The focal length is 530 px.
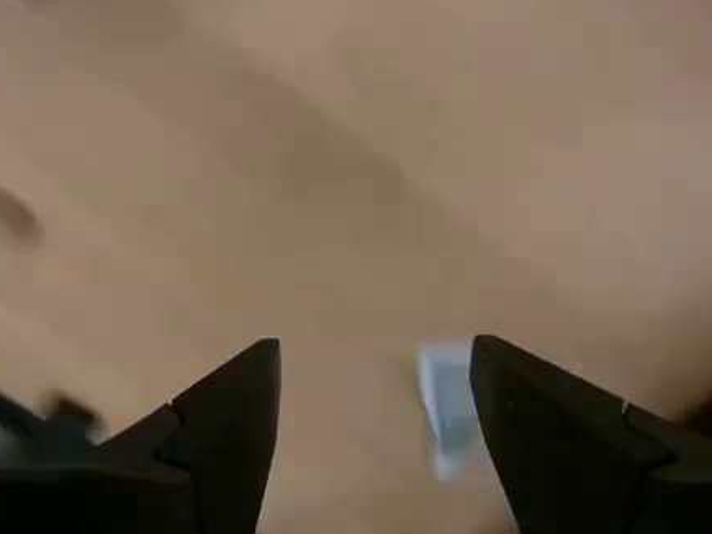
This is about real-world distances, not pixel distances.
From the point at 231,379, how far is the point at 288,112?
116 mm

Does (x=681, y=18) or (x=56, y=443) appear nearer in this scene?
(x=681, y=18)

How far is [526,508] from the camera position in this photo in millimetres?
85

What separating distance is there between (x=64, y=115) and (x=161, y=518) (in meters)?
0.172

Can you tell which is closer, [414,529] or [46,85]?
[46,85]

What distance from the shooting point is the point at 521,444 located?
3.37 inches

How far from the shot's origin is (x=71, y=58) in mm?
169

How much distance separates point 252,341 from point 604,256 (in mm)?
137

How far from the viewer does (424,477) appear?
9.57 inches

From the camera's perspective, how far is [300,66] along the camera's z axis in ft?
0.554

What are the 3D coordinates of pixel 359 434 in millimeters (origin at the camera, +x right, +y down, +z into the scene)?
(1, 74, 233)

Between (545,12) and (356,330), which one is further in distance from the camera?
(356,330)

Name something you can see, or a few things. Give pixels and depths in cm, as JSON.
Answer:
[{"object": "single pale packet", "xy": [454, 410], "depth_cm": 22.5}]

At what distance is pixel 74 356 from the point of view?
22.1 cm

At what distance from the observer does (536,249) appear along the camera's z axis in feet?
0.638

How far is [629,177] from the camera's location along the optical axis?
18.3 centimetres

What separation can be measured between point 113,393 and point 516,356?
195 mm

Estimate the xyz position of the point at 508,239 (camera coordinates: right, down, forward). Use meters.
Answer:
(0.054, -0.010, 0.193)
